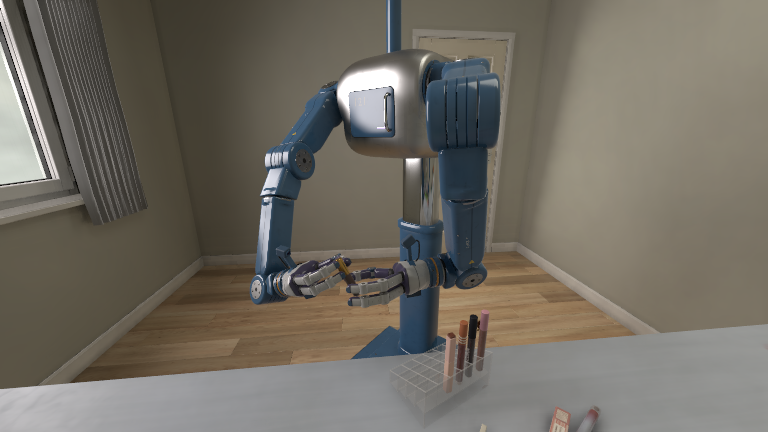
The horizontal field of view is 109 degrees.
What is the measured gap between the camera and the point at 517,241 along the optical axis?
9.735ft

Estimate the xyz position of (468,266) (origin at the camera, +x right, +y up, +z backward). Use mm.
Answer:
(160, -96, -526)

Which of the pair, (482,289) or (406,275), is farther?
(482,289)

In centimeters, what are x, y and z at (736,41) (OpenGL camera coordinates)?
(158.2, 78.3, -124.3)

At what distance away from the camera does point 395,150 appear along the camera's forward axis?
0.736 meters

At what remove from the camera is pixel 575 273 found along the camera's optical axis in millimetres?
2202

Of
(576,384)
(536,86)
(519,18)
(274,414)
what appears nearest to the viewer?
(274,414)

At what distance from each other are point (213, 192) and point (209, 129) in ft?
1.788

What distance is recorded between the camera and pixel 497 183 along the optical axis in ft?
9.017

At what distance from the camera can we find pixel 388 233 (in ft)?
9.133

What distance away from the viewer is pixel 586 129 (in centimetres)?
205.5

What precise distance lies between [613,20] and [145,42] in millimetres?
3243

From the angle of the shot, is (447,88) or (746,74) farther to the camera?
(746,74)

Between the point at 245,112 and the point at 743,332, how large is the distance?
2.864 meters

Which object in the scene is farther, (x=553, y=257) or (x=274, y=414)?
(x=553, y=257)

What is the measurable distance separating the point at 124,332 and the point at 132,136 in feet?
4.175

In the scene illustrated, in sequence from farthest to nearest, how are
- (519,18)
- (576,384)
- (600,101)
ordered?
(519,18) → (600,101) → (576,384)

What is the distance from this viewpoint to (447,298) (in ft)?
6.936

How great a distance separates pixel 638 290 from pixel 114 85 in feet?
11.108

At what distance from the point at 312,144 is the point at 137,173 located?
1722 mm

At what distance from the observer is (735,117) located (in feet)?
4.114

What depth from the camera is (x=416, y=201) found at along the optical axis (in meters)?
0.976

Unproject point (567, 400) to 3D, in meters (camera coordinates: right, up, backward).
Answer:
(0.308, -0.310, -0.465)
